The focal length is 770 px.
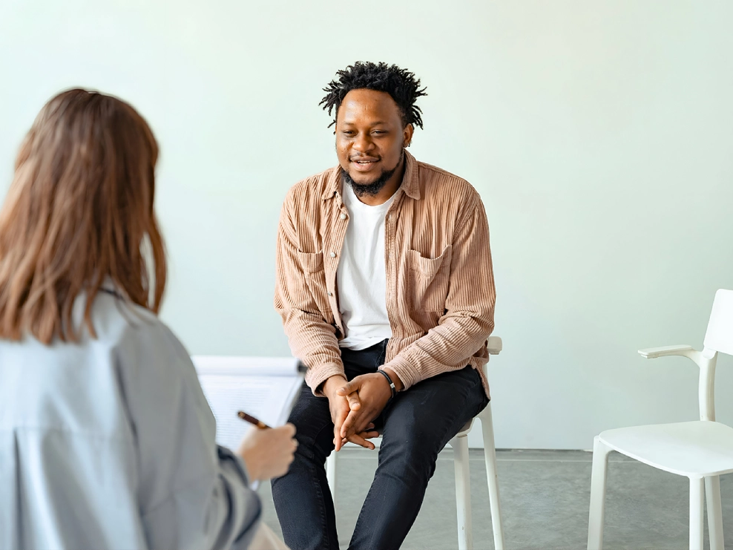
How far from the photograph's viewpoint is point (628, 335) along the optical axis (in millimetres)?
2807

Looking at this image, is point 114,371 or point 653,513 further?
point 653,513

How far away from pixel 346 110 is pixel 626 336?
1.44 metres

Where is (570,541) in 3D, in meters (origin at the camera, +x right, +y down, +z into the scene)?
(0.60, 0.78, 2.27)

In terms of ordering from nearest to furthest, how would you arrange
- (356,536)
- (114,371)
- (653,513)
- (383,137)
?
(114,371) → (356,536) → (383,137) → (653,513)

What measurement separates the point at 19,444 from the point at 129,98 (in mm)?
2136

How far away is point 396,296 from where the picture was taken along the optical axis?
1.99m

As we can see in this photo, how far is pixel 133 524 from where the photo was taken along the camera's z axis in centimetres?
87

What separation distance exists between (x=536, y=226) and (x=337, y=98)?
104 cm

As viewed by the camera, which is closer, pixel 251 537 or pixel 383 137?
pixel 251 537

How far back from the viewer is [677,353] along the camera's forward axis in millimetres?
2079

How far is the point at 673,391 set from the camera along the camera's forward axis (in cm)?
282

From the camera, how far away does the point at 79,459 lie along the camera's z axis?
0.87 m

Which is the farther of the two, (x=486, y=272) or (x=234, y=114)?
(x=234, y=114)

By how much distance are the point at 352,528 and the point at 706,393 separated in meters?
1.10

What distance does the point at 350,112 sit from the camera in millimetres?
1977

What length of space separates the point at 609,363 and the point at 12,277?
2.35 m

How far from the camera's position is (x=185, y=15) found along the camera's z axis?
2732 millimetres

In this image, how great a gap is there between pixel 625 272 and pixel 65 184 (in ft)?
7.41

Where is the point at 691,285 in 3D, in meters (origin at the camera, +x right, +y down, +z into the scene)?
(1.16, 0.04, 2.76)

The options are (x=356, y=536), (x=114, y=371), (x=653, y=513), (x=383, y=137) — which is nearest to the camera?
(x=114, y=371)

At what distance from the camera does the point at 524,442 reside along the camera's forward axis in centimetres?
293

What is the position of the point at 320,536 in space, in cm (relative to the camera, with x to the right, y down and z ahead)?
(-10, 54, 159)
